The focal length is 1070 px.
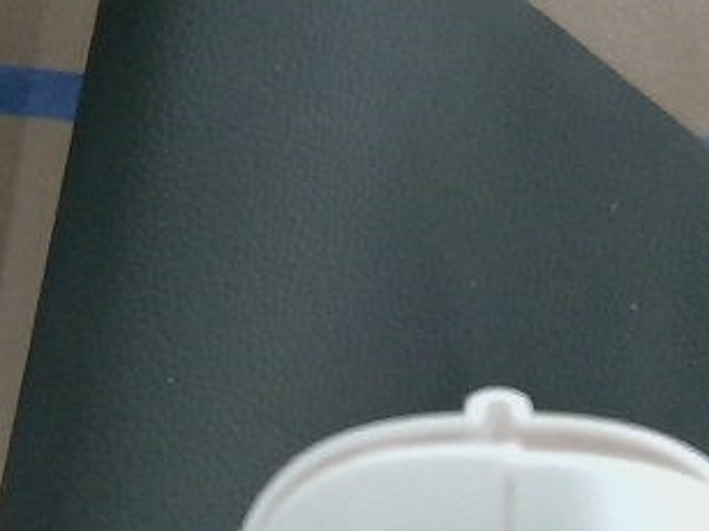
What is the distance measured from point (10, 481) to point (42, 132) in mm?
70

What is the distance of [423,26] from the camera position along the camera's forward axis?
223 mm

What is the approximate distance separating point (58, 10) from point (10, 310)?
0.06 meters

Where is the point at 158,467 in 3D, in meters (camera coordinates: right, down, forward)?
(-0.038, 0.039, 0.206)

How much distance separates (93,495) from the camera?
20.4 cm

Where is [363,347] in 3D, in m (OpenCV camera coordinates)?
(0.002, 0.016, 0.211)

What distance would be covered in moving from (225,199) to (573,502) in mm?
124

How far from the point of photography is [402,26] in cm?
22.3

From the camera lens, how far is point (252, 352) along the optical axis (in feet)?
0.69

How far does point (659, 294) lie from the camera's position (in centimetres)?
21.1

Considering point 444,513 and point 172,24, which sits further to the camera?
point 172,24

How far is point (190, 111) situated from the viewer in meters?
0.22

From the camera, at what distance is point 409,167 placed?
0.22 m

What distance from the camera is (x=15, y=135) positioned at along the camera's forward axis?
0.22 meters

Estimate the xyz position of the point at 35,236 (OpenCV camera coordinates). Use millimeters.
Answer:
(-63, -6, 218)

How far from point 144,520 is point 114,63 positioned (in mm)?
91

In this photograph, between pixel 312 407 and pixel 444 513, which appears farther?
pixel 312 407

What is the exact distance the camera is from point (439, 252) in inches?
8.42

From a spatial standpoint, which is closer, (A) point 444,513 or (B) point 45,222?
(A) point 444,513

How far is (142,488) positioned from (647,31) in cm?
13.7

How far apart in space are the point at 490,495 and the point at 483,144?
0.399 ft
